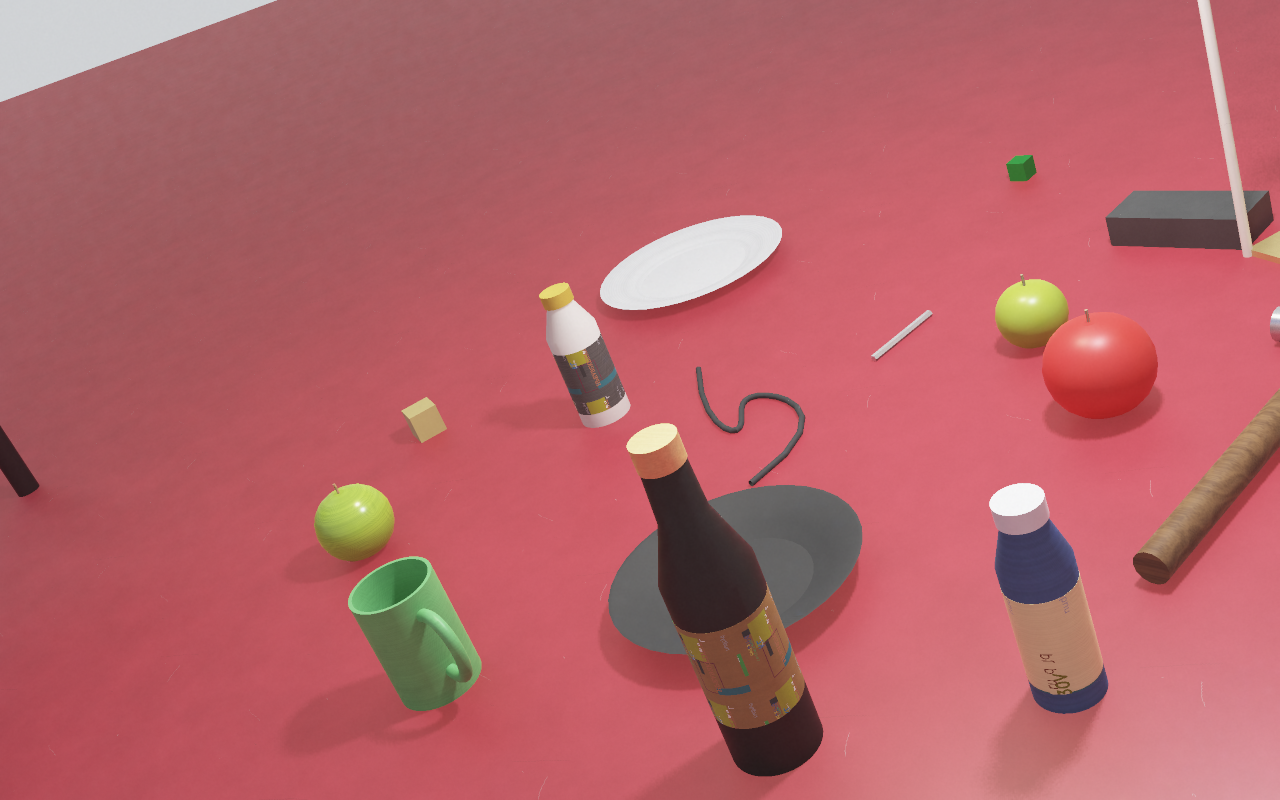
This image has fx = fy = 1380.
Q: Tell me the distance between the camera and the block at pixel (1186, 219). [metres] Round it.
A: ~1.2m
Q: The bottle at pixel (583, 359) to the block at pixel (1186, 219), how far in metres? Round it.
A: ~0.6m
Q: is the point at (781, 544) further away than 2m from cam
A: no
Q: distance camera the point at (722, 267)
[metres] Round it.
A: ~1.6m
